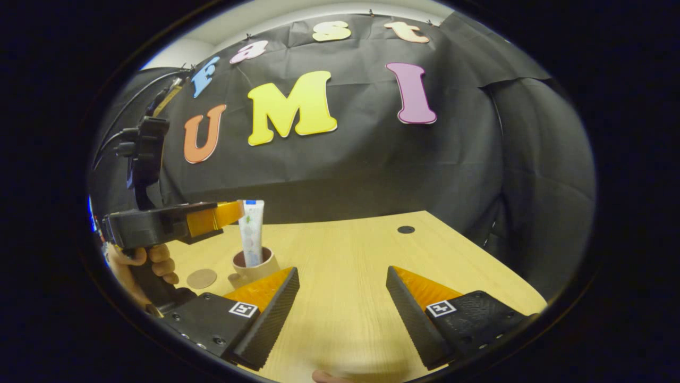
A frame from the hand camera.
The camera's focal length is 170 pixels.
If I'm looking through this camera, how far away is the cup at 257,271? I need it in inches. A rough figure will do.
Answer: 8
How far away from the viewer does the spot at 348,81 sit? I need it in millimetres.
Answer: 484
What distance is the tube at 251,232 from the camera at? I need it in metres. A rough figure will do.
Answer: 0.22
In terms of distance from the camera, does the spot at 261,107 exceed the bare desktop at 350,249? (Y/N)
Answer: Y.
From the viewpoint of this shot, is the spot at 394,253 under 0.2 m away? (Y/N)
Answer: N.
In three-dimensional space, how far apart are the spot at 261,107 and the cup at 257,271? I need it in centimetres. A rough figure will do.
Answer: 64
